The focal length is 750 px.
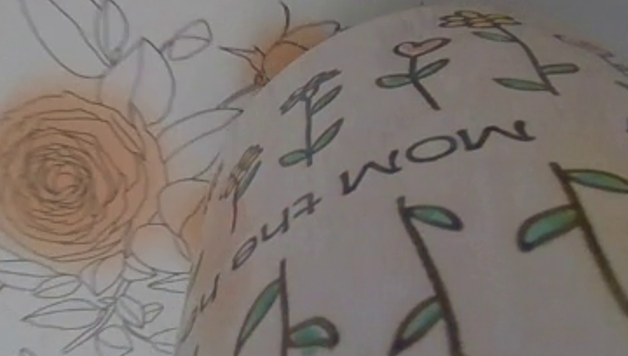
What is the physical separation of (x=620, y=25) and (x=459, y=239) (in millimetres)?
103

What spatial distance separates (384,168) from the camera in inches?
3.80

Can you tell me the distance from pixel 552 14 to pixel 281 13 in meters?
0.055

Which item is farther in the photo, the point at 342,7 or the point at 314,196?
the point at 342,7

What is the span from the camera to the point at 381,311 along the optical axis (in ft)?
0.248

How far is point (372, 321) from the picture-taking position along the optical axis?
0.246 ft

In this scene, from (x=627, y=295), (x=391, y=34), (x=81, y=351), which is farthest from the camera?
(x=81, y=351)

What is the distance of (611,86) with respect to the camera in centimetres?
11.0

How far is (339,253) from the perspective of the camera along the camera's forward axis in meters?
0.086

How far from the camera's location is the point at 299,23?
0.152m

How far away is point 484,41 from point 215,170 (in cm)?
6.1

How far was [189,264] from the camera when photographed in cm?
16.8

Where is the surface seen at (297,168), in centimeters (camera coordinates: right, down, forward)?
(-0.3, -0.1, 10.7)

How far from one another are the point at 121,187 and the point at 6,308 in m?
0.041

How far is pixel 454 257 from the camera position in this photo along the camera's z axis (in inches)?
3.09

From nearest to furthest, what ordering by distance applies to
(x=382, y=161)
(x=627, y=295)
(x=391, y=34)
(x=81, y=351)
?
1. (x=627, y=295)
2. (x=382, y=161)
3. (x=391, y=34)
4. (x=81, y=351)

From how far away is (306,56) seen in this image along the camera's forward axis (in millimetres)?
146

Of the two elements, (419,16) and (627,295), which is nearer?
(627,295)

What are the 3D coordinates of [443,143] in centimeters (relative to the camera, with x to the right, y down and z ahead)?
(1.5, -0.4, 9.7)

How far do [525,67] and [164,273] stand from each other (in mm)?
91

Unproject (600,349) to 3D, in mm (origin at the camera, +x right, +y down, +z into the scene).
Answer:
(23, 14, 66)

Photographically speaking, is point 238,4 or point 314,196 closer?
point 314,196
